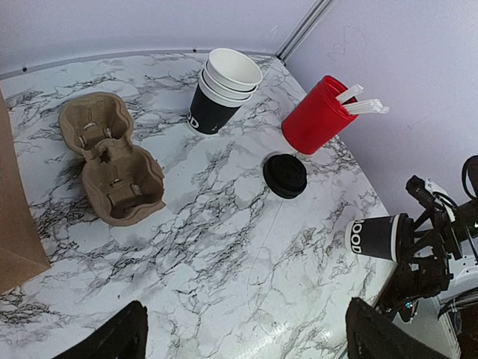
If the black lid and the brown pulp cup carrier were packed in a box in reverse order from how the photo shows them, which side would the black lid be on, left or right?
left
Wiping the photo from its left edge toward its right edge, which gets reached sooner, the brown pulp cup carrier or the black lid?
the brown pulp cup carrier
